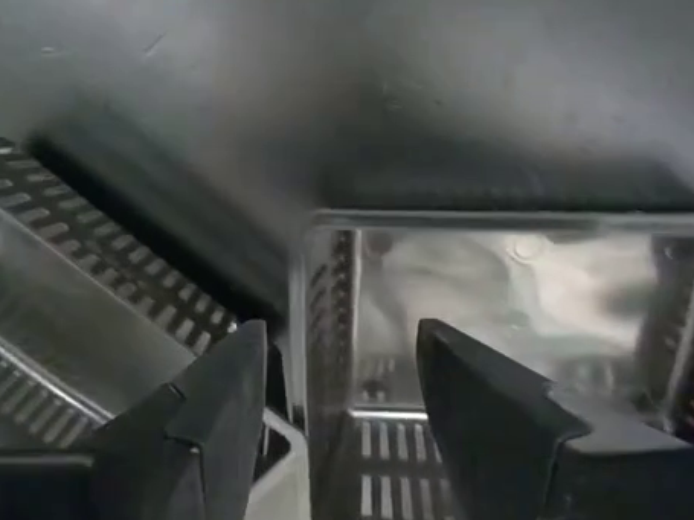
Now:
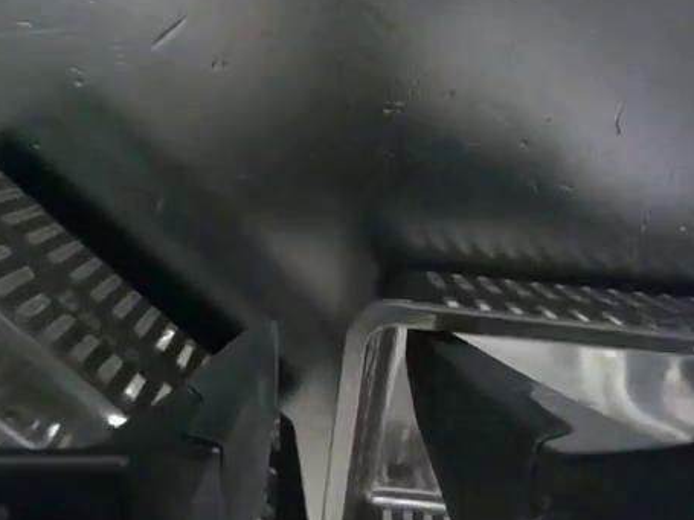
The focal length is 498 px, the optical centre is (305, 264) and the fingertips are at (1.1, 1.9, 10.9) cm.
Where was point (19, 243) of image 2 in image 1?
[54, 207]
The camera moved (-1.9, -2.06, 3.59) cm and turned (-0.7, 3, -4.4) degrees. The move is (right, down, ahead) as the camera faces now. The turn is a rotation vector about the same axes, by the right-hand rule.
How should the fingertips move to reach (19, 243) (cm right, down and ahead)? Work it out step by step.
Match in image 1: (54, 207)
Lens distortion: small
With the camera's turn undone = (54, 207) rotated by (0.7, -3, 4.4) degrees = (26, 178)
Parallax in y = 178 - 243 = -65 px
Pixels from centre = 178 - 264 = -86 px
Depth = (focal length · move down - pixels from centre · move ahead) / parallax = (498 · (-2.06) - (-86) · 3.59) / (-65) = (-1025.88 - (-308.74)) / (-65) = -717.14 / (-65) = 11.0 cm
Right of the camera = (x - centre x) · depth / focal length = (19 - 305) · 11.0 / 498 = -6.3 cm
Down from the camera = (y - centre y) · depth / focal length = (243 - 264) · 11.0 / 498 = -0.5 cm
From the fingertips = (right, down, depth) - fingertips = (-6.3, -0.5, 11.0) - (1.1, 1.9, 10.9) = (-7.4, -2.4, 0.1) cm
Between the fingers? no
